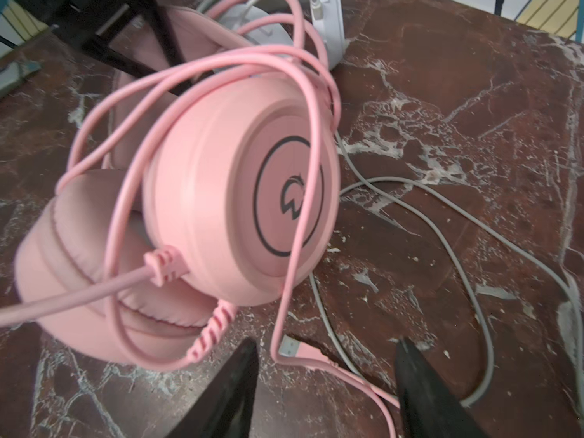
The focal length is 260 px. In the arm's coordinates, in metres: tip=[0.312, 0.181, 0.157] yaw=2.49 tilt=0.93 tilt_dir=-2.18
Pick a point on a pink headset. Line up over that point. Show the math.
Pink headset: pixel (212, 220)
Where the gripper would land: (329, 344)
Error right in the image ≈ -0.034 m
Error up in the image ≈ 0.037 m
Image right, in the arm's axes = (cos(yaw), sin(yaw)) = (cos(2.49), sin(2.49)) = (-0.795, 0.606)
Image up, in the arm's axes = (-sin(yaw), cos(yaw)) = (-0.606, -0.795)
Move = error right * image right + error up * image up = -0.034 * (-0.795, 0.606) + 0.037 * (-0.606, -0.795) = (0.005, -0.050) m
New position = tip + move = (0.312, 0.181) + (0.005, -0.050) = (0.317, 0.131) m
Length of the move = sqrt(0.005^2 + (-0.050)^2) = 0.050 m
Lined up before the move (within 0.02 m)? 0.050 >= 0.02, so no
